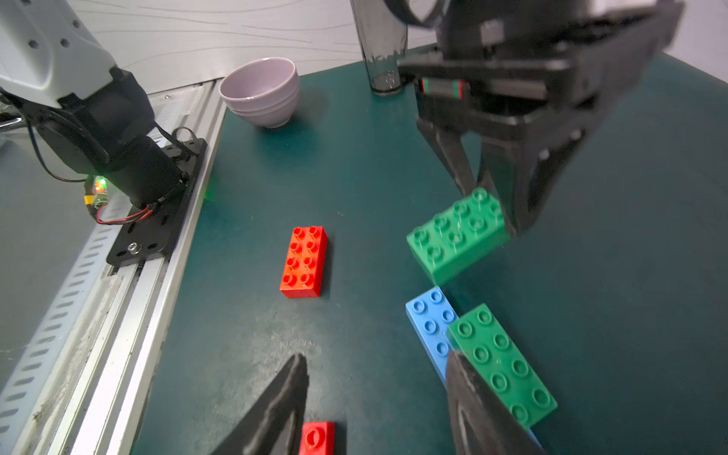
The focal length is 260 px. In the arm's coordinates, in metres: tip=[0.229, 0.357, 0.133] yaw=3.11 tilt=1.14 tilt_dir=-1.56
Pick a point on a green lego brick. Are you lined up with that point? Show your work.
Green lego brick: at (476, 334)
Spot straight below the gripper: (381, 408)
Gap right in the picture ≈ 0.069 m
Gap up in the picture ≈ 0.037 m
Picture right, in the arm's axes = (cos(yaw), sin(yaw)) = (cos(3.11), sin(3.11)) = (-1.000, 0.032)
Picture up, in the arm's axes = (-sin(yaw), cos(yaw)) = (-0.032, -1.000)
Move = gap right × picture right + gap up × picture up = 0.069 × (-1.000, 0.032) + 0.037 × (-0.032, -1.000) = (-0.070, -0.035) m
Goal = tip + move = (0.229, 0.357) + (-0.070, -0.035) = (0.159, 0.322) m
Length of the move = √((-0.070)² + (-0.035)²) = 0.078 m
Lined up (within 0.02 m)? 0.078 ≥ 0.02, so no
